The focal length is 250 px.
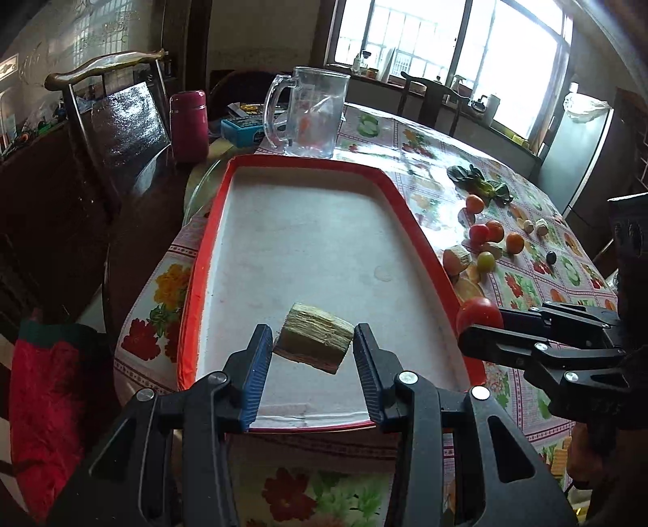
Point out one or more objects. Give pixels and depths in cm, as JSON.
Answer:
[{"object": "beige chunk", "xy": [314, 343], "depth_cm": 11.1}, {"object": "tray", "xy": [414, 228], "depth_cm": 25.3}, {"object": "small fruits", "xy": [495, 230], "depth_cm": 29.6}, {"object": "red fruit", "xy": [479, 314], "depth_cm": 11.5}]

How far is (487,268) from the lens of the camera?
0.251 m

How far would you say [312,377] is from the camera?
0.157 meters

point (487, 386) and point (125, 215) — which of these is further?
point (125, 215)

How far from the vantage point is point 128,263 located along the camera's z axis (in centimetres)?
22.9

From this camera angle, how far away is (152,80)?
50.2 centimetres

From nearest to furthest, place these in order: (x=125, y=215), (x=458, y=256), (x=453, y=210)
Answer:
(x=458, y=256) < (x=125, y=215) < (x=453, y=210)

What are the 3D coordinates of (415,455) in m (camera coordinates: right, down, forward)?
(0.026, 0.047, 0.045)

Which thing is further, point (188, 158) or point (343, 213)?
point (188, 158)

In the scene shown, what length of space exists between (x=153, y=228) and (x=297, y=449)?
29.2 cm

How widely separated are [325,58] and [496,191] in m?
1.494

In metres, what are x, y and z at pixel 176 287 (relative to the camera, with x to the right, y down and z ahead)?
(-0.115, 0.018, 0.190)

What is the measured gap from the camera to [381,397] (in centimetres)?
7.3

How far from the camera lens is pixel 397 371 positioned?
8.2 centimetres

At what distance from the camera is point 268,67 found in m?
1.283

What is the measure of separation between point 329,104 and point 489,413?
36.3 centimetres

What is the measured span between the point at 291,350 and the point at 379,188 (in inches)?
10.87

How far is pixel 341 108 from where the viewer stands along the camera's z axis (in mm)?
309
